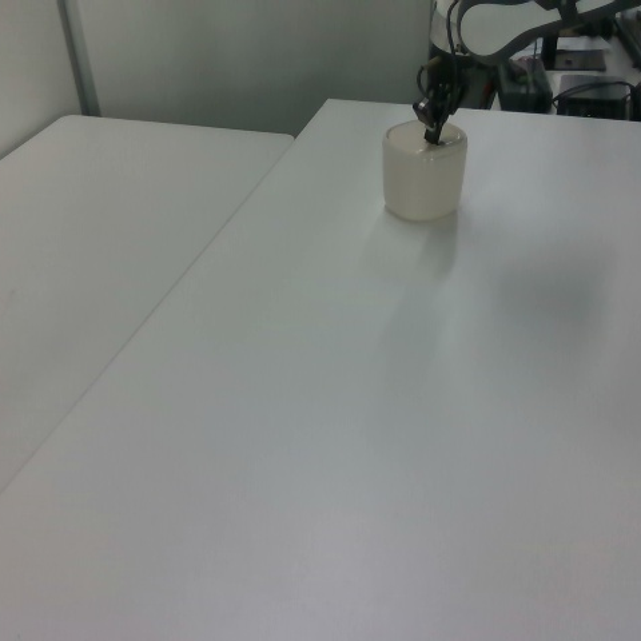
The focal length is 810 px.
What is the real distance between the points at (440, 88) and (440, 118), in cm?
6.6
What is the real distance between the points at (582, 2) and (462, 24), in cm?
15.7
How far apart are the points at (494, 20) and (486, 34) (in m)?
0.019
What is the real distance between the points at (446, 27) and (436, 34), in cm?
2.6
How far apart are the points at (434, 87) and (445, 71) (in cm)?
3.4
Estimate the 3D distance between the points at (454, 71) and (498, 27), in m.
0.196
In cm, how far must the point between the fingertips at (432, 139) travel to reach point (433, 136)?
1.7
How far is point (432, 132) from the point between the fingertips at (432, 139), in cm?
2.8
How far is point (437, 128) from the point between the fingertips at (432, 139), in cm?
3.3
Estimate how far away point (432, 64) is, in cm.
125.3
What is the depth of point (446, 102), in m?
1.290
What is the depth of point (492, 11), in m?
1.038
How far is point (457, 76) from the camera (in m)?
1.243
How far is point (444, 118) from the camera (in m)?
1.339
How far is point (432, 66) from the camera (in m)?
1.254
